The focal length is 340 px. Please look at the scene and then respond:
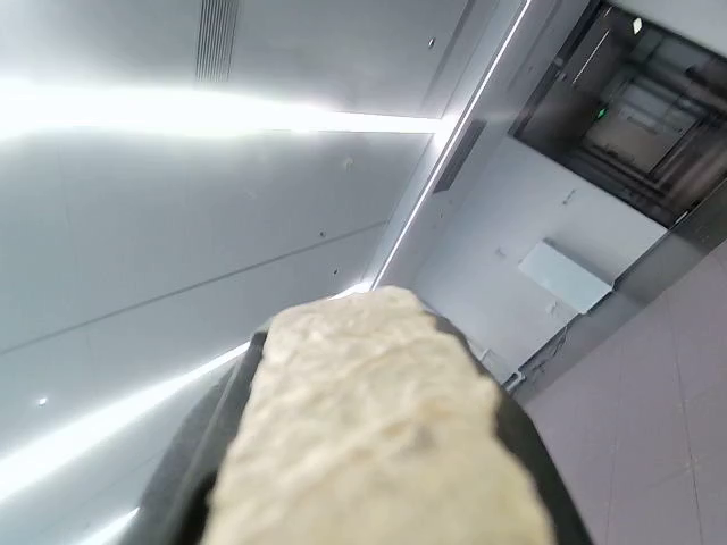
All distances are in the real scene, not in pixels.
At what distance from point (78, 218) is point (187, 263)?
0.67m

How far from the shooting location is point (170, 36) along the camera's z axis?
1395 millimetres

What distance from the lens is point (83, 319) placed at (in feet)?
6.23

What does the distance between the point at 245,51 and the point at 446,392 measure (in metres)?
2.04

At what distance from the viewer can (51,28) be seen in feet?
3.71

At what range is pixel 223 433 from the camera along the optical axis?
0.06m

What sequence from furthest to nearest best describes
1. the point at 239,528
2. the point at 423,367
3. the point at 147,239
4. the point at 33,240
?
the point at 147,239
the point at 33,240
the point at 423,367
the point at 239,528

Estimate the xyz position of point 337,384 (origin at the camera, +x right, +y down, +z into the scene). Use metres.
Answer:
(-0.005, 0.019, 0.070)

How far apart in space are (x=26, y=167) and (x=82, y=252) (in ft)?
1.53

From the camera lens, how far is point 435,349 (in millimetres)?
78

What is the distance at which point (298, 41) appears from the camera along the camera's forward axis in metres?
1.80

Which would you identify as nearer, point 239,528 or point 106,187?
point 239,528

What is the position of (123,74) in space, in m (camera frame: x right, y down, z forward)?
(-0.945, -0.863, 1.358)

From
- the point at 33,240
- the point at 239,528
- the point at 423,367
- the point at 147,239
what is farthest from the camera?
the point at 147,239

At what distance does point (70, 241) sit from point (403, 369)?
6.801 feet

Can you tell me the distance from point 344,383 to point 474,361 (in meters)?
0.03

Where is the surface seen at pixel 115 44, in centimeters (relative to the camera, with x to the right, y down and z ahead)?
(-93.0, -93.4, 128.6)

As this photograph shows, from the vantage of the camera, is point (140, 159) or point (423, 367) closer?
point (423, 367)

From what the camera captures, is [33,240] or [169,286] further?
[169,286]

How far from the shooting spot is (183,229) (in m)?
2.02

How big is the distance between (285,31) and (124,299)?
170.3cm

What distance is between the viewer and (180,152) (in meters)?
1.73

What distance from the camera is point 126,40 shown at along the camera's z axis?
4.273 ft
